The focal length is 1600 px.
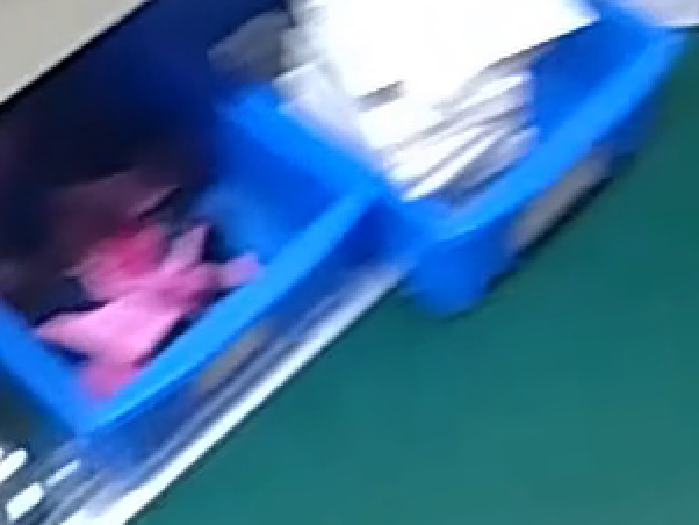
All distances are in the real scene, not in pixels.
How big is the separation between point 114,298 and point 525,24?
0.596ft

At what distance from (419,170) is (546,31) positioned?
2.69 inches

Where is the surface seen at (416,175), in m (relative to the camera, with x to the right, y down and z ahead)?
(0.024, -0.031, 0.564)

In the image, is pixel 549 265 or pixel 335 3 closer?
pixel 335 3

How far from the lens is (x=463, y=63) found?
0.562m

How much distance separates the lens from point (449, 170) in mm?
567

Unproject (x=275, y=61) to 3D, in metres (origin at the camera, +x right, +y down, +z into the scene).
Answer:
(-0.028, -0.075, 0.597)

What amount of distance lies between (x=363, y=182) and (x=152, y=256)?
0.096 metres

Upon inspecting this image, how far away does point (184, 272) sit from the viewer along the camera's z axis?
602mm

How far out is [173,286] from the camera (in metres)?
0.597

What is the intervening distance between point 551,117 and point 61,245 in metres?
0.192

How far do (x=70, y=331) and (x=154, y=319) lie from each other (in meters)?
0.031

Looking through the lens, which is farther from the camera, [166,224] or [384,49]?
[166,224]

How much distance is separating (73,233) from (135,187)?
30mm

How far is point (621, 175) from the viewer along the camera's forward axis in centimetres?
63.6

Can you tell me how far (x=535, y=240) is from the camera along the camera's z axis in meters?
0.616

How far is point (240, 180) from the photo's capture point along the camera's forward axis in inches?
24.26

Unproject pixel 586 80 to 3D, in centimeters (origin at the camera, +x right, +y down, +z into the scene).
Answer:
(8.7, -6.7, 58.5)

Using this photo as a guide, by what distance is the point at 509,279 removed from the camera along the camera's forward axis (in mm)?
617

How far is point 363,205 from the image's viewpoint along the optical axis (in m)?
0.567
